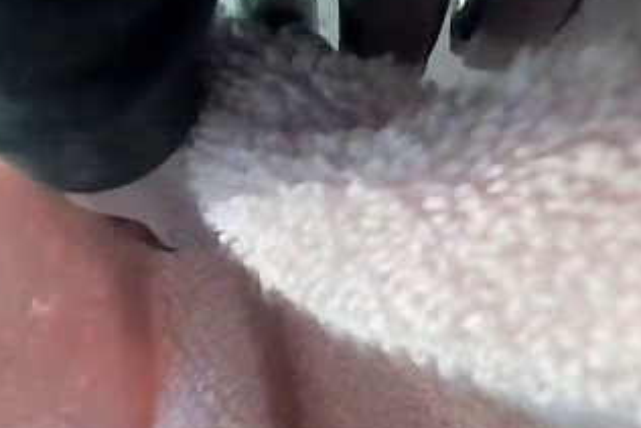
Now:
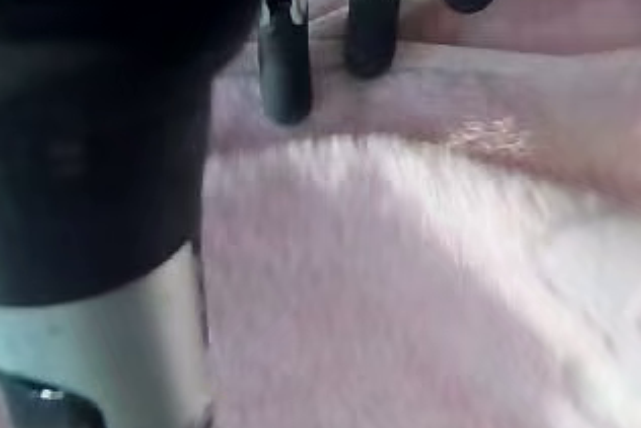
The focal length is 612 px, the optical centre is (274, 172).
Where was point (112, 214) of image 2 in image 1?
on the gripper
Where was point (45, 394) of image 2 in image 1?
on the gripper
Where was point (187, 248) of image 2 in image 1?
on the gripper
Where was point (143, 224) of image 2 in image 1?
on the gripper
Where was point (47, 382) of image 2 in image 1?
on the gripper
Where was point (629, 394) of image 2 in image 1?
out of view
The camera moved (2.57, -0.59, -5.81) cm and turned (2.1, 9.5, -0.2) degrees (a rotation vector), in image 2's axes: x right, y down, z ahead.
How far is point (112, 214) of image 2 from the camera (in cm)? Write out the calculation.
In image 1: it moves with the camera, so can't triangulate
Depth by eye ≈ 6.1 cm
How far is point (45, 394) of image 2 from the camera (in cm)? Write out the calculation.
In image 1: it moves with the camera, so can't triangulate
Depth by eye ≈ 7.2 cm
